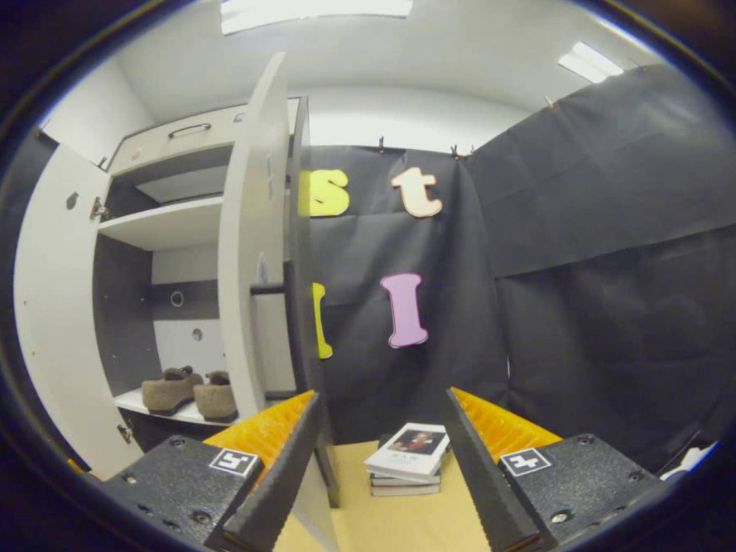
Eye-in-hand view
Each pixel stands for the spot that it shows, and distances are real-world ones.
Prompt: How far off is the spot at x=384, y=463 from the spot at x=251, y=367?
Response: I get 56.2 cm.

Prompt: Find the distance between the spot at x=474, y=162 and the camera.
Response: The spot at x=474, y=162 sits about 106.6 cm away.

Prompt: which of the spot at x=384, y=463 and the spot at x=251, y=367 does the camera see from farther away
Response: The spot at x=384, y=463.

Prompt: How far off is the spot at x=324, y=152 from whoever took this picture?
Response: I'd say 104.9 cm.

Prompt: Give an estimate of the distance between the spot at x=210, y=153 and the spot at x=263, y=237.
Response: Around 41.9 cm.

